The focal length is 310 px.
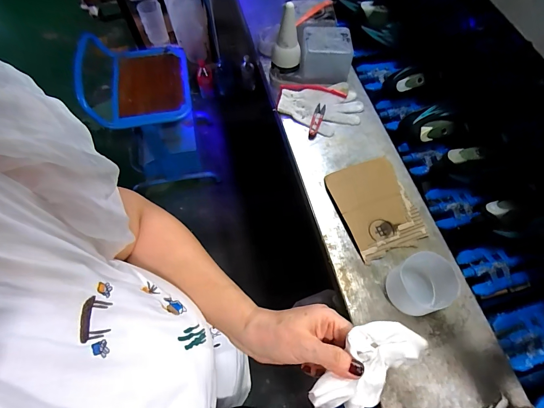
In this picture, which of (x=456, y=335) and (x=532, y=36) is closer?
(x=532, y=36)

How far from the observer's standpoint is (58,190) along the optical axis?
0.669ft

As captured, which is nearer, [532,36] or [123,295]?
[123,295]

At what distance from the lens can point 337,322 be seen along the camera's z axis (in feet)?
1.015

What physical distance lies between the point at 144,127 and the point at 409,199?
1084 millimetres

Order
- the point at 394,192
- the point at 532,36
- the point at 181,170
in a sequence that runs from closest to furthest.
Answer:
1. the point at 532,36
2. the point at 394,192
3. the point at 181,170

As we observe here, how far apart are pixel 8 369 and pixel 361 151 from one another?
0.703m

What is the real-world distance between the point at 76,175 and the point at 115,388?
0.478 feet

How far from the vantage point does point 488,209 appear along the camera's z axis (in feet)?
2.059

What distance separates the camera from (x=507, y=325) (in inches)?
24.11

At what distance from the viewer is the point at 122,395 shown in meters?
0.212

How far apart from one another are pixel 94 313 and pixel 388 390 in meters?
0.493

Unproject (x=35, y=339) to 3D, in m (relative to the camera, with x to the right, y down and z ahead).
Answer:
(-0.132, 0.075, 0.177)

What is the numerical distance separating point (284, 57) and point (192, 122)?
815mm

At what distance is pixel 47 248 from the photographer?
19.5cm

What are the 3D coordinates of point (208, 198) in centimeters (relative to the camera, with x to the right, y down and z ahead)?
(-33.5, -3.2, 167.3)

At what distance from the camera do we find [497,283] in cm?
64.1

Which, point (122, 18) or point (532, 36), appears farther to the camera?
point (122, 18)

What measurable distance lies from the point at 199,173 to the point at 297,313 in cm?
131.1

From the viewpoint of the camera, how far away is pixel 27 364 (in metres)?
0.172

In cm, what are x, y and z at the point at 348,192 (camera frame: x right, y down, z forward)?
(16.4, -2.5, 66.9)

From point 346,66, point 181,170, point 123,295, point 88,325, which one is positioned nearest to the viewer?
point 88,325

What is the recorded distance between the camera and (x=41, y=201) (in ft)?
0.666
